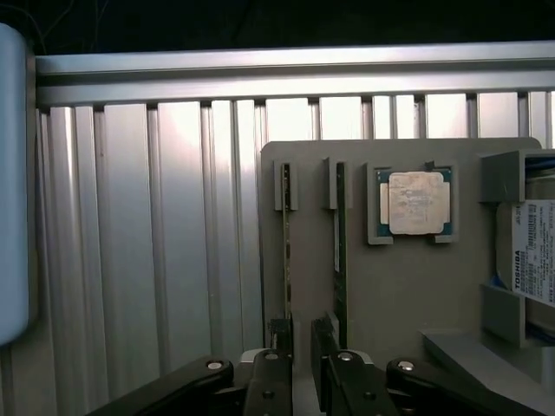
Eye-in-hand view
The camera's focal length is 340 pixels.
Could you check which is nearer to the camera, the grey holder located at x=391, y=303 or the spot at pixel x=166, y=20? the grey holder located at x=391, y=303
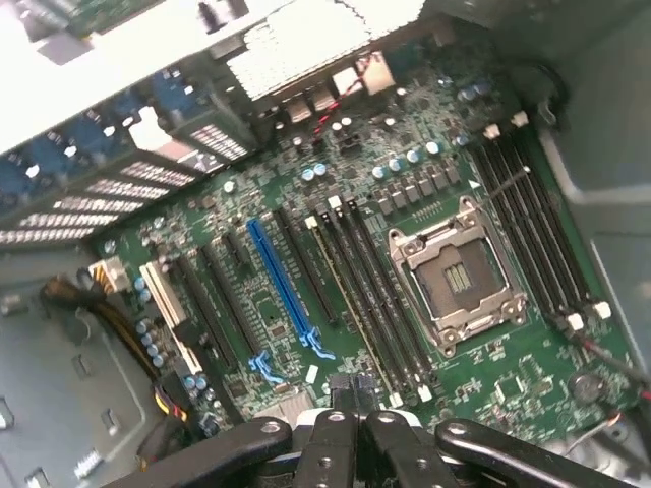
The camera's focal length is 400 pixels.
Could you check which is nearer to the camera, the spot at pixel x=89, y=170 or the empty processor socket located at x=459, y=277? the spot at pixel x=89, y=170
